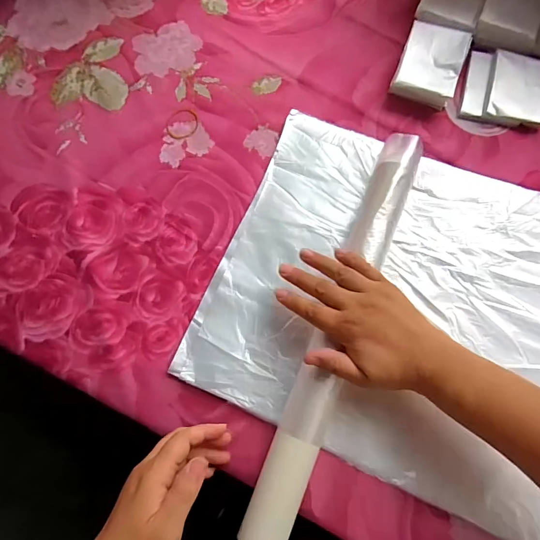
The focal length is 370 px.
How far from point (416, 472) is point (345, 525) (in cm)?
7.8

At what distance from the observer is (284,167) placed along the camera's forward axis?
40.5cm

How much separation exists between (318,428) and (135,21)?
20.35 inches

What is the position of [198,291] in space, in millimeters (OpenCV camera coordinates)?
(-74, 22, 387)

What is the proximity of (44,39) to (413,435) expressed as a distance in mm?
612

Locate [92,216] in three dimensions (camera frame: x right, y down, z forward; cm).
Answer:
(-19.4, -5.9, 40.9)

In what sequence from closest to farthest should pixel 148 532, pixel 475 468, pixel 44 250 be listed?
pixel 148 532 < pixel 475 468 < pixel 44 250

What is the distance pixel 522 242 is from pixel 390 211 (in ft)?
0.455

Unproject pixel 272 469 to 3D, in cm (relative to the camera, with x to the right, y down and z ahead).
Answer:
(0.2, 16.7, 31.3)

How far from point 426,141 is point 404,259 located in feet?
0.458

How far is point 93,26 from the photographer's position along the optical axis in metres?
0.470

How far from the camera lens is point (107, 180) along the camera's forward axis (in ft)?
1.378

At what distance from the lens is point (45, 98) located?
17.76 inches

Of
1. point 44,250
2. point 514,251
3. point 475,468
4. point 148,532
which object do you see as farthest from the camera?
point 44,250

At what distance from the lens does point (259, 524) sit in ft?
0.978

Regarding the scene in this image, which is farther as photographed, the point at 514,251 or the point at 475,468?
the point at 514,251

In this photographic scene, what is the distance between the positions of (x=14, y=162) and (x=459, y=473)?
0.561 metres

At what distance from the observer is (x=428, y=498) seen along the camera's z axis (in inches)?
12.71

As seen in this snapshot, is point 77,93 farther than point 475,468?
Yes

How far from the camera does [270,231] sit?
0.387m

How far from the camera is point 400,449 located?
1.084 ft

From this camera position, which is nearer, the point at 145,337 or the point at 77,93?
the point at 145,337

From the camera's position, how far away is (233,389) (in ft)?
1.165
